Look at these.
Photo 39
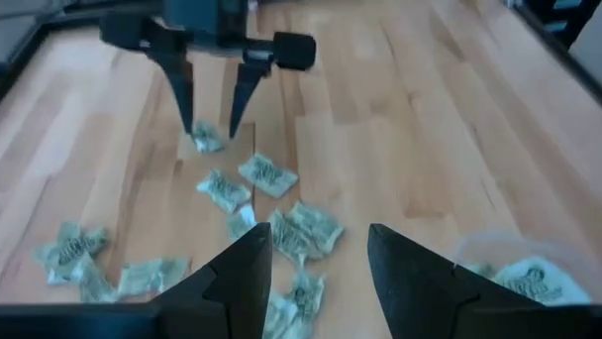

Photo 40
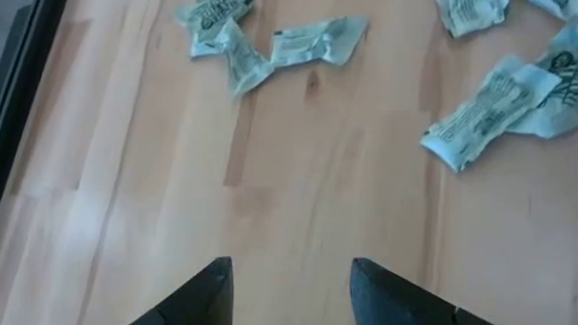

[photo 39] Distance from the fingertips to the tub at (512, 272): 6.6 inches.
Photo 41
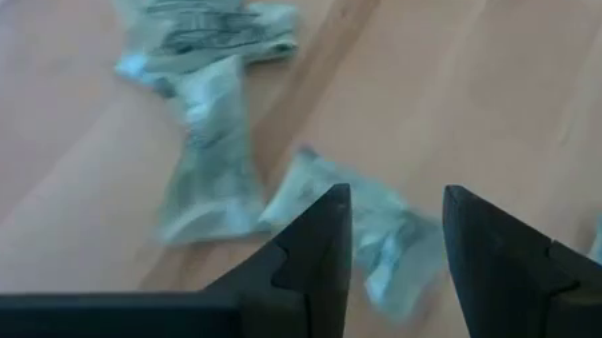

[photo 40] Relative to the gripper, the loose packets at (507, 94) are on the right.
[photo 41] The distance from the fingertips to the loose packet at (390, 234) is 0.8 inches.
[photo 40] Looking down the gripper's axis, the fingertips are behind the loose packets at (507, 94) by 3.4 inches.
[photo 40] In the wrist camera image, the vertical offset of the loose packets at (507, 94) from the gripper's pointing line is 1.7 inches up.
